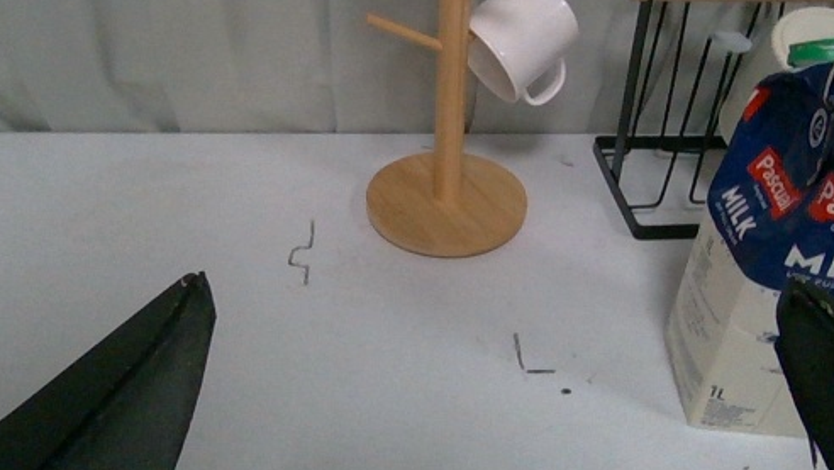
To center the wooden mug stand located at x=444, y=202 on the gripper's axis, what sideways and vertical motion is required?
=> 1.0 centimetres to the right; 23.6 centimetres down
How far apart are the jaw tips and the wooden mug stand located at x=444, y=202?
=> 42.3 centimetres
